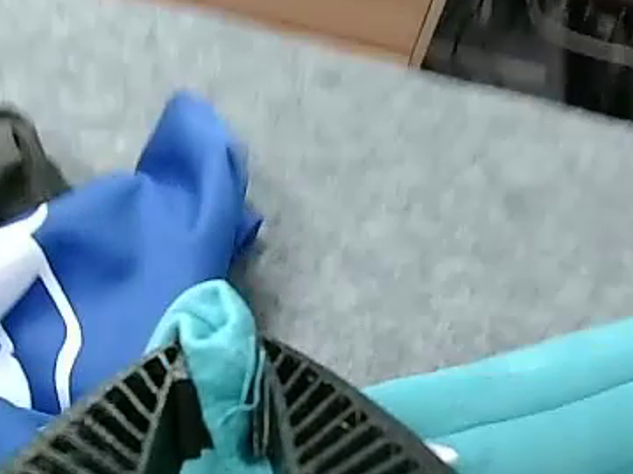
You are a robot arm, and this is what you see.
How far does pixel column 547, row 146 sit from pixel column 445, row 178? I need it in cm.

5.5 centimetres

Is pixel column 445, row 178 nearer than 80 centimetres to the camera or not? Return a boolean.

True

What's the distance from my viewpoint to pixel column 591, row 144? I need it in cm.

37.8 centimetres

